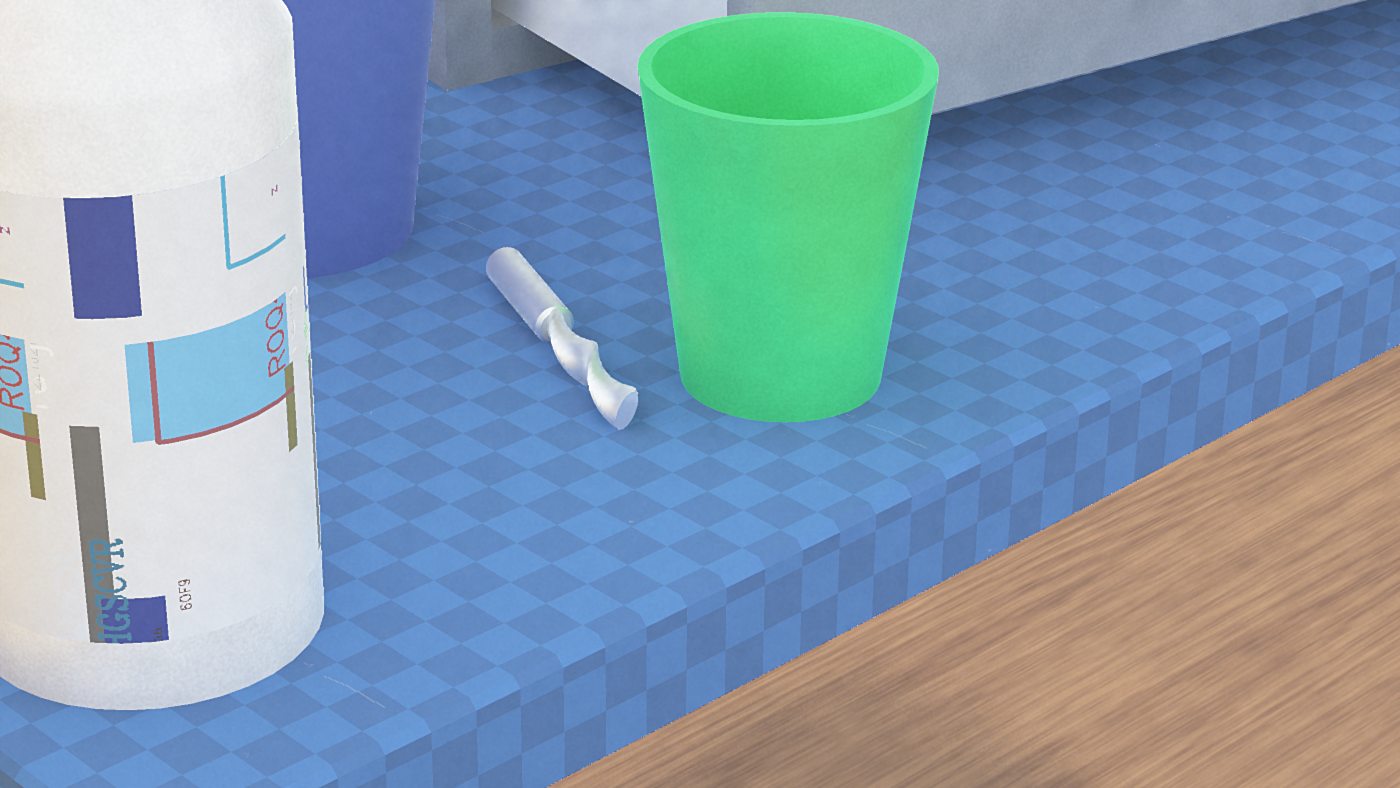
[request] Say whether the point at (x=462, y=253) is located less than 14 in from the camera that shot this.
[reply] no
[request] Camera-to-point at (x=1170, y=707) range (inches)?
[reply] 69.5
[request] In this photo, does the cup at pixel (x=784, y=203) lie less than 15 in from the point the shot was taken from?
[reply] no
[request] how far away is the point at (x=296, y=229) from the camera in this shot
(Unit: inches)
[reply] 22.7
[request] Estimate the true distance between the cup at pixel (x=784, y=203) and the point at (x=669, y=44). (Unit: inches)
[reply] 2.1
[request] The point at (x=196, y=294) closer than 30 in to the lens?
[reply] yes
